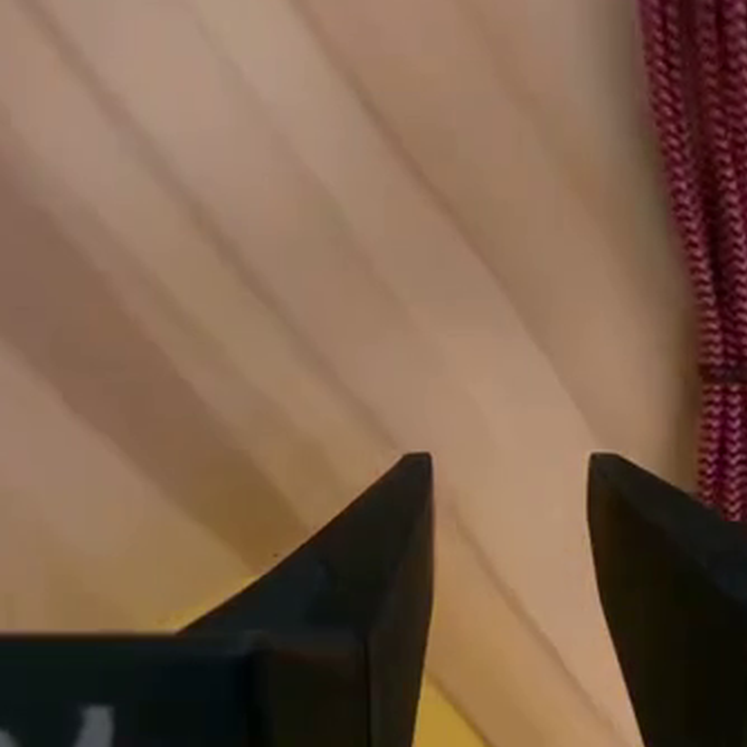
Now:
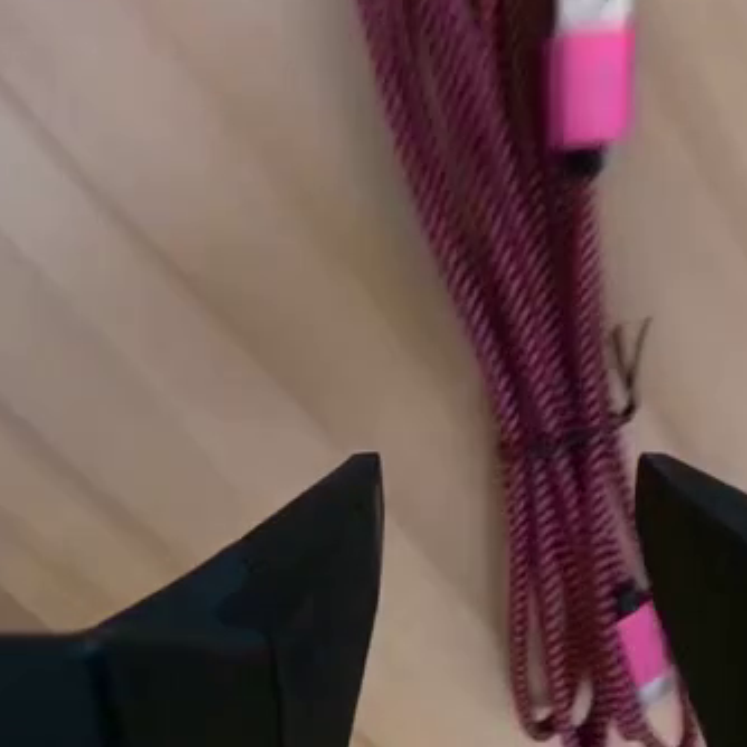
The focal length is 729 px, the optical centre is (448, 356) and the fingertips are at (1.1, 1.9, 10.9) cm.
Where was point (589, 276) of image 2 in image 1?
out of view
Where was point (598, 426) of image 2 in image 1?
out of view
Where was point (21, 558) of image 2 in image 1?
[279, 442]
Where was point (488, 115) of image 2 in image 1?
[737, 72]
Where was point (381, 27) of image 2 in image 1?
out of view
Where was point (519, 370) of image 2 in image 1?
[728, 302]
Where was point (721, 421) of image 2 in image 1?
out of view
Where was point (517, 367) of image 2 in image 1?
[726, 300]
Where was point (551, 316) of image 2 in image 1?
out of view
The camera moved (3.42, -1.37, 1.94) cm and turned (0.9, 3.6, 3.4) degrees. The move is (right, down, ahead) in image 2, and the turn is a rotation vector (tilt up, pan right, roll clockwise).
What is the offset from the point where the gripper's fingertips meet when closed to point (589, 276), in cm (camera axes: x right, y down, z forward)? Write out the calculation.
Match in image 1: out of view, so can't triangulate
Depth by eye ≈ 12.8 cm
Right of the camera = (x - centre x) * depth / focal length = (589 - 448) * 12.8 / 729 = 2.5 cm
Down from the camera = (y - centre y) * depth / focal length = (276 - 356) * 12.8 / 729 = -1.4 cm
From the fingertips = (right, down, depth) - fingertips = (2.5, -1.4, 12.8) - (1.1, 1.9, 10.9) = (1.4, -3.3, 1.9) cm
Would the fingertips close on that exact spot? no
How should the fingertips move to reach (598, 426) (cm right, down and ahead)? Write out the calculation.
Match in image 1: out of view, so can't triangulate
Depth by eye ≈ 13.5 cm
Right of the camera = (x - centre x) * depth / focal length = (598 - 448) * 13.5 / 729 = 2.8 cm
Down from the camera = (y - centre y) * depth / focal length = (426 - 356) * 13.5 / 729 = 1.3 cm
From the fingertips = (right, down, depth) - fingertips = (2.8, 1.3, 13.5) - (1.1, 1.9, 10.9) = (1.7, -0.6, 2.6) cm
Would the fingertips close on that exact spot? no
